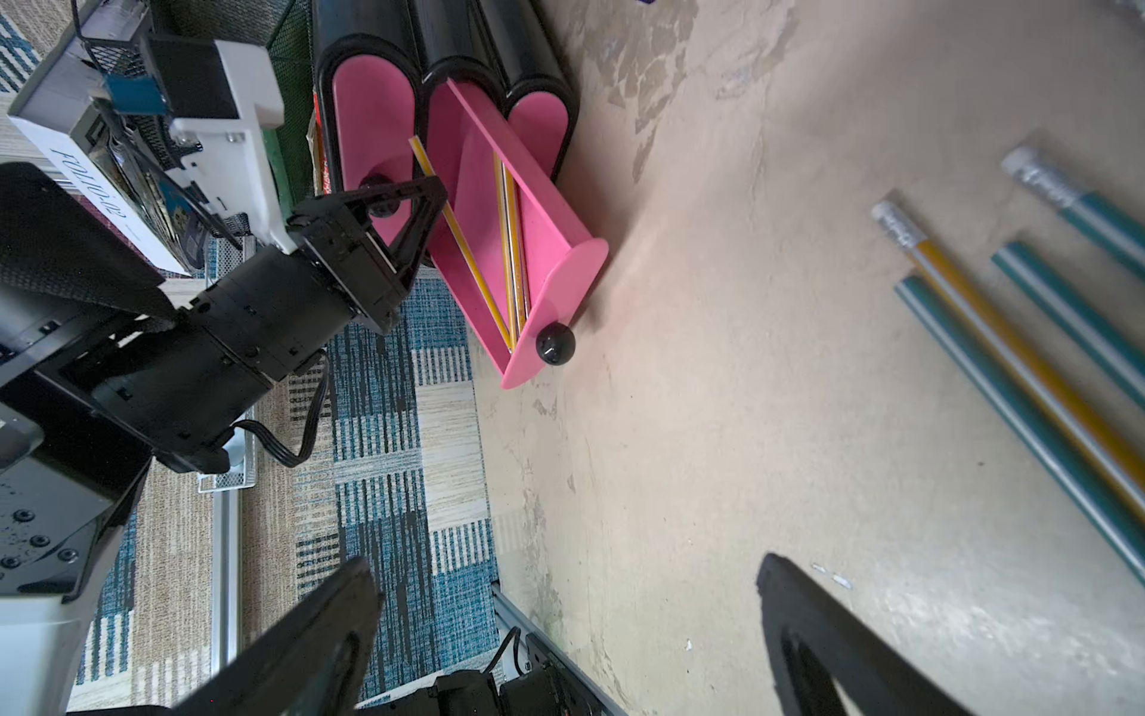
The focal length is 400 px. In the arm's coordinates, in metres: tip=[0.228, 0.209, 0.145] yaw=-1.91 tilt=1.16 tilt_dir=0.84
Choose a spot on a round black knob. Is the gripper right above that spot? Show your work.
Round black knob: at (554, 339)
Where the gripper would land: (889, 485)
Gap right in the picture ≈ -0.196 m
Gap up in the picture ≈ 0.038 m
Picture right, in the arm's axes = (cos(yaw), sin(yaw)) = (cos(-1.91), sin(-1.91)) = (-0.333, -0.943)
Picture up, in the arm's axes = (-sin(yaw), cos(yaw)) = (0.943, -0.333)
Move = gap right × picture right + gap up × picture up = -0.196 × (-0.333, -0.943) + 0.038 × (0.943, -0.333) = (0.101, 0.172) m
Goal = tip + move = (0.228, 0.209) + (0.101, 0.172) = (0.329, 0.381) m
Distance to move = √(0.101² + 0.172²) = 0.199 m
Lined up (within 0.02 m)? 0.199 ≥ 0.02, so no
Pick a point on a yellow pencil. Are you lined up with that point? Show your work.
Yellow pencil: at (415, 142)
Where the gripper would land: (889, 485)
Gap right in the picture ≈ -0.241 m
Gap up in the picture ≈ 0.170 m
Picture right, in the arm's axes = (cos(yaw), sin(yaw)) = (cos(-1.91), sin(-1.91)) = (-0.333, -0.943)
Picture up, in the arm's axes = (-sin(yaw), cos(yaw)) = (0.943, -0.333)
Move = gap right × picture right + gap up × picture up = -0.241 × (-0.333, -0.943) + 0.170 × (0.943, -0.333) = (0.241, 0.171) m
Goal = tip + move = (0.228, 0.209) + (0.241, 0.171) = (0.469, 0.380) m
Distance to move = √(0.241² + 0.171²) = 0.296 m
Lined up (within 0.02 m)? 0.296 ≥ 0.02, so no
